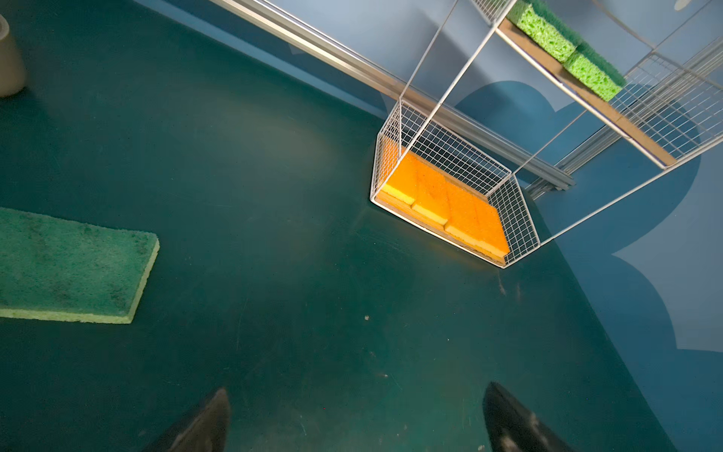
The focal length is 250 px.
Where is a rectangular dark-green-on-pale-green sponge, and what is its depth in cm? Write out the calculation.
Location: (73, 269)
Endpoints: (66, 320), (80, 223)
Apparent size = sqrt((80 - 66)**2 + (320 - 223)**2) = 98 px
Real size ~ 7.3 cm
Depth = focal length * real size / apparent size = 250 * 7.3 / 98 = 18.6 cm
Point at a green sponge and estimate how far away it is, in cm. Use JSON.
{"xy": [586, 64], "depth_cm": 24.6}
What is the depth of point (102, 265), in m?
0.195
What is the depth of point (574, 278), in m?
0.574
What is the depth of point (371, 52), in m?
0.473
